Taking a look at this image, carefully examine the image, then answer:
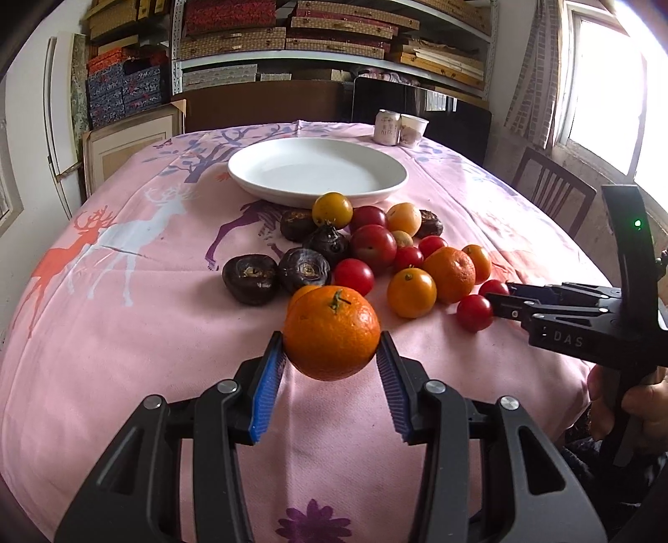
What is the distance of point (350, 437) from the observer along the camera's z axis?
0.11 metres

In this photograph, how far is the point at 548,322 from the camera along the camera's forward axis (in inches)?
4.31

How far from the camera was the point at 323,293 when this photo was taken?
0.10 meters

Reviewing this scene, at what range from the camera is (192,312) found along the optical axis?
17.2 centimetres

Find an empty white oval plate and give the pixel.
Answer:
(246, 178)

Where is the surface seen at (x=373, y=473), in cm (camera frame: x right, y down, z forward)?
(2.1, 9.9, 9.9)

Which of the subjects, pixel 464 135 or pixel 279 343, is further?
pixel 464 135

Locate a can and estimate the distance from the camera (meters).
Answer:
(385, 127), 0.553 meters

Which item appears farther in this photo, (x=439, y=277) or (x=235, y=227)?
(x=235, y=227)

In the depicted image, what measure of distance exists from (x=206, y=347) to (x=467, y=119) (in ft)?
5.72

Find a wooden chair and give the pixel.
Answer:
(550, 188)

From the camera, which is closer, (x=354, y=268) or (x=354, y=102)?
(x=354, y=268)

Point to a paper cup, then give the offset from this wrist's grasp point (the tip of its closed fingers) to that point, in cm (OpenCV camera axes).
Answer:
(413, 129), offset (20.9, -40.0, 41.8)

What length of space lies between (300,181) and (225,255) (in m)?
0.17

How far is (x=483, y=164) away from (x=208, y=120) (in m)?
1.75

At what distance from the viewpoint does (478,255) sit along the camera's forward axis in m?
0.20

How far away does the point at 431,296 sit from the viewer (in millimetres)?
172

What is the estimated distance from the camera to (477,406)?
66 millimetres

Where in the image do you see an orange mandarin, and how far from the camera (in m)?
(331, 331), 0.091 m

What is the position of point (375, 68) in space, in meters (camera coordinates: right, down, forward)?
(0.257, -1.173, 1.097)

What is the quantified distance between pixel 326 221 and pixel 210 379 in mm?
155

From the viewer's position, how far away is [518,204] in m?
0.40
